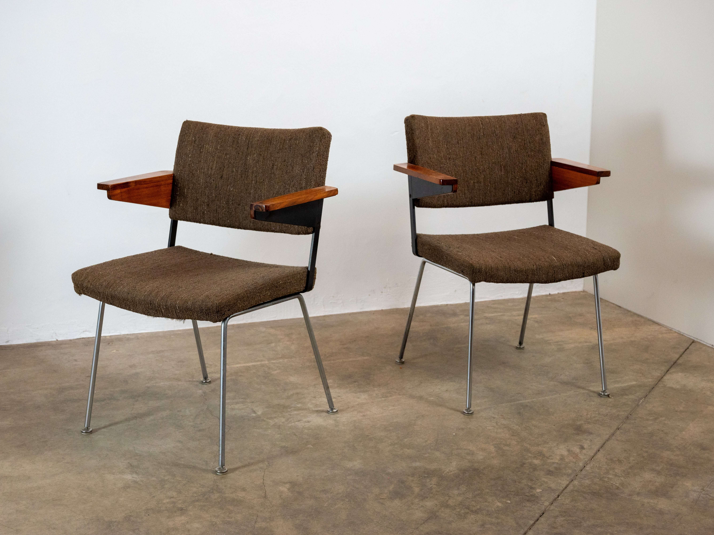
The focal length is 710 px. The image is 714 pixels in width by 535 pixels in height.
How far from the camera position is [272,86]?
2.95 metres

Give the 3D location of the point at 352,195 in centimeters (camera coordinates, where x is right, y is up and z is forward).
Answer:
(-2, 32, 314)

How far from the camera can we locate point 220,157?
2201mm

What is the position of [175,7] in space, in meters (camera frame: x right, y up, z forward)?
(-0.71, 1.02, 2.77)

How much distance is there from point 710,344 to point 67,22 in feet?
9.05

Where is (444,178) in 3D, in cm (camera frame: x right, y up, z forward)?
(26, 27, 213)

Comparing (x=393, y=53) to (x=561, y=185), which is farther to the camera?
(x=393, y=53)

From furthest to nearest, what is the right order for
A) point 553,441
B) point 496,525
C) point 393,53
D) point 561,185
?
1. point 393,53
2. point 561,185
3. point 553,441
4. point 496,525

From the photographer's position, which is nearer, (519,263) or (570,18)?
(519,263)

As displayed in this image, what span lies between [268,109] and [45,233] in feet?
3.36

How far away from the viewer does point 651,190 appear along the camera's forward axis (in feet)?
10.00

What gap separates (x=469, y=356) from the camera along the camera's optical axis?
2.17 metres

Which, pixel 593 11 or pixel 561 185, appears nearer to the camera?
pixel 561 185

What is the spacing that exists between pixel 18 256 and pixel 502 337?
1.96 meters

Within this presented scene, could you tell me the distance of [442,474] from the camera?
6.08 ft

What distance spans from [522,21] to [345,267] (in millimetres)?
1377

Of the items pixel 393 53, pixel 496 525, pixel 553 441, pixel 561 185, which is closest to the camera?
pixel 496 525

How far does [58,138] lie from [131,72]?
378mm

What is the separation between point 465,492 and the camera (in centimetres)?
177

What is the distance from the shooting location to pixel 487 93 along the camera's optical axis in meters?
3.24

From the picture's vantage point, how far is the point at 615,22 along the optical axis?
10.5 ft

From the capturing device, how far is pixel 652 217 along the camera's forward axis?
305cm

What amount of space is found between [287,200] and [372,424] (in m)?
0.74
